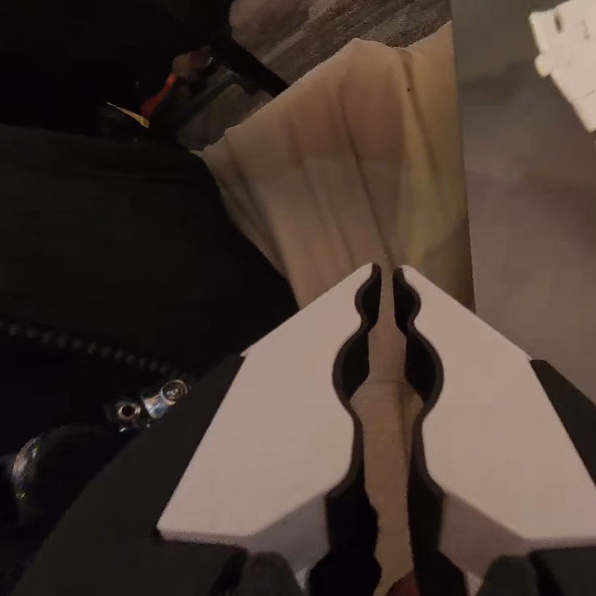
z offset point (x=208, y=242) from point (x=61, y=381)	3.6 inches.
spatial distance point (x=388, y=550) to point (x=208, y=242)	6.9 inches.
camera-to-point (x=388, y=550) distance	8.6 inches.
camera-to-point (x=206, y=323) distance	8.7 inches.
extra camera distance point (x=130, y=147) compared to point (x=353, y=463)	7.4 inches.
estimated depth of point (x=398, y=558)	8.5 inches.
